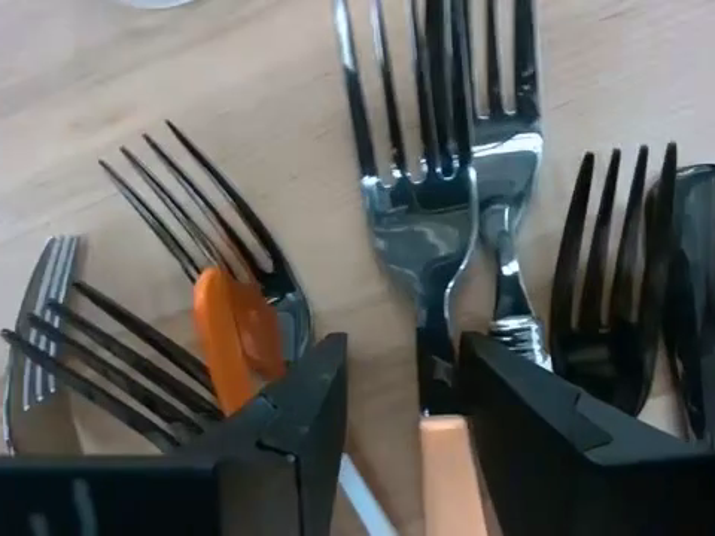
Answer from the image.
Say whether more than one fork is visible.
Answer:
Yes, several forks are visible.
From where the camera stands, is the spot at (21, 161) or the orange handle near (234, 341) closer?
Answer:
the orange handle near (234, 341)
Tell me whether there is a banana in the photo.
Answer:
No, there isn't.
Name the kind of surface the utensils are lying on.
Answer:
A light wooden surface
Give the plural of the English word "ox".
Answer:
Oxen
